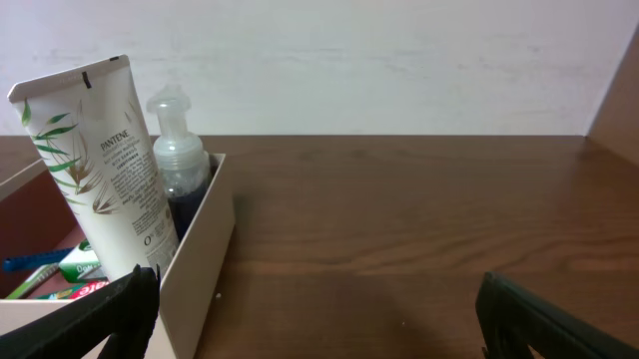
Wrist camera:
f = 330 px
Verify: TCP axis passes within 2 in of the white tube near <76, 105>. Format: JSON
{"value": false}
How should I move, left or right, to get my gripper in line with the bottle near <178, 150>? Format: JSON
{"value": "left"}
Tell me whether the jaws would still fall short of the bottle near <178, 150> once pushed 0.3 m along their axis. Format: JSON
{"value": false}
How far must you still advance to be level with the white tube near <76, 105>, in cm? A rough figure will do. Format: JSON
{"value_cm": 9}
